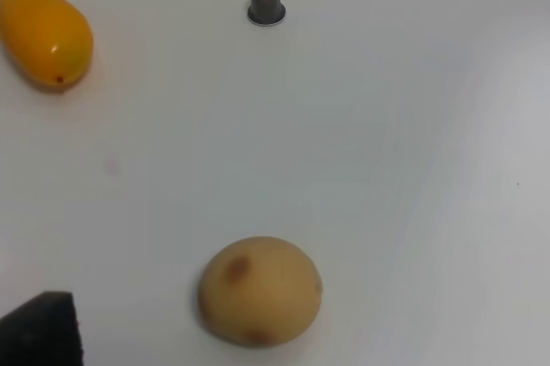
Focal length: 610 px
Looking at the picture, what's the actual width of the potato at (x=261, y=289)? roughly 76 mm
